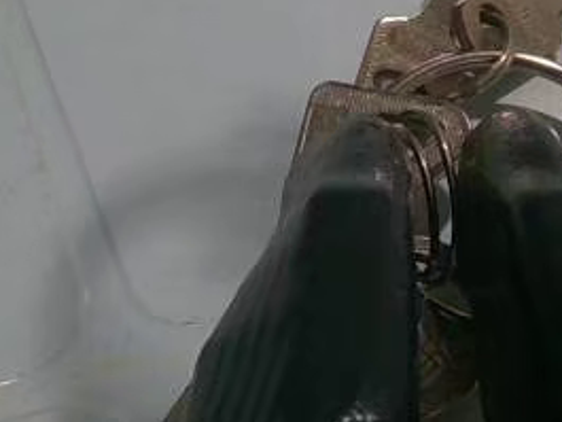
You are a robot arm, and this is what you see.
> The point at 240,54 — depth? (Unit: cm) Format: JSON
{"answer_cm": 13.0}
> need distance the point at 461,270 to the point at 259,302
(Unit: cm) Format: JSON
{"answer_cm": 3.4}
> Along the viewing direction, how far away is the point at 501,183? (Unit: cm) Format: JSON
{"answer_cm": 8.6}
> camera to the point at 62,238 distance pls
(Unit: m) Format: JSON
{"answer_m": 0.118}
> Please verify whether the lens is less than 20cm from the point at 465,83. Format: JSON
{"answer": true}
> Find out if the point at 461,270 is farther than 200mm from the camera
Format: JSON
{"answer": false}
